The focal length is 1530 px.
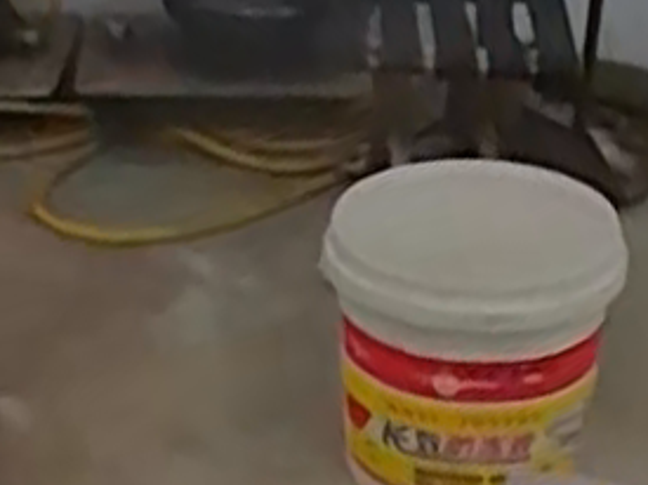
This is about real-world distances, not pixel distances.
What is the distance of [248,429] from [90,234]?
45.4cm

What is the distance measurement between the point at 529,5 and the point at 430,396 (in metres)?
0.76

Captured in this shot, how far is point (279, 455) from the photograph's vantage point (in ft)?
4.97

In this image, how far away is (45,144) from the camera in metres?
2.02

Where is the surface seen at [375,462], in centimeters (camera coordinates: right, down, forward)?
(4.7, 20.0, 140.2)

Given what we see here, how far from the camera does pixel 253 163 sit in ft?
6.78

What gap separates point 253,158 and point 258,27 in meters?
0.22

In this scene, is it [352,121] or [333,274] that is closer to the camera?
[333,274]

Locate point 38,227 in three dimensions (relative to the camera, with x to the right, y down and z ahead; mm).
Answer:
(-346, -18, 1839)

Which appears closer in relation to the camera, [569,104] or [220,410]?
[220,410]

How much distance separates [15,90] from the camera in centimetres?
202.4

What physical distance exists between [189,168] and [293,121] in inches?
6.08

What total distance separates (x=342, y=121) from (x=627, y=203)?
1.315ft

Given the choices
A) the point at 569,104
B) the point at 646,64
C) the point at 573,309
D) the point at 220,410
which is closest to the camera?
the point at 573,309

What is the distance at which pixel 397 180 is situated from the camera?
1.39 m

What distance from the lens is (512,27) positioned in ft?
6.29

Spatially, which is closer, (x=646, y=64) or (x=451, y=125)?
(x=451, y=125)

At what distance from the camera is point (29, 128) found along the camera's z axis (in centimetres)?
201.1

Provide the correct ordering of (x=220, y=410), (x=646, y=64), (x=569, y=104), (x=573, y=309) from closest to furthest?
1. (x=573, y=309)
2. (x=220, y=410)
3. (x=569, y=104)
4. (x=646, y=64)

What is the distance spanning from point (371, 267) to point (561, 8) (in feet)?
2.24

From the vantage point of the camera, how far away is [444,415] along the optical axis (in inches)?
52.78

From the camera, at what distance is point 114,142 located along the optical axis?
202.0cm

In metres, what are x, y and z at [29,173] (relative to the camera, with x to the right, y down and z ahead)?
(-0.399, -0.094, 2.051)
